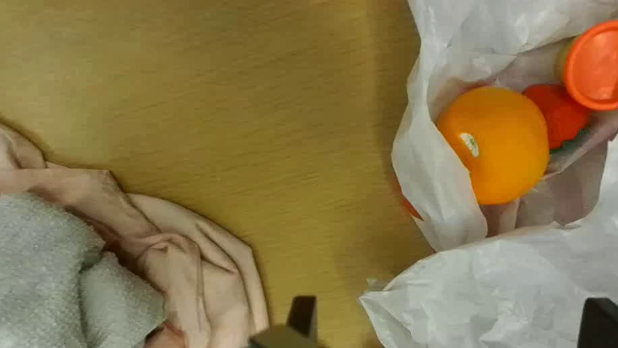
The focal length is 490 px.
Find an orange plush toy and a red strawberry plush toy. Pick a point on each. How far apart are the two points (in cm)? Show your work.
Orange plush toy: pixel (497, 145), depth ~ 30.9 cm
Red strawberry plush toy: pixel (557, 116), depth ~ 33.3 cm
Difference in the image plane ~ 5.2 cm
Depth difference = 33.3 - 30.9 = 2.4 cm
Total distance = sqrt(difference in the image plane**2 + depth difference**2) = sqrt(5.2**2 + 2.4**2) = 5.7 cm
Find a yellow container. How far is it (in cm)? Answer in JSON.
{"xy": [606, 65], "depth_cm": 30.0}
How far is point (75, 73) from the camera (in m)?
0.39
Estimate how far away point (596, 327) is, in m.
0.15
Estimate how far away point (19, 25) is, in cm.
38.0
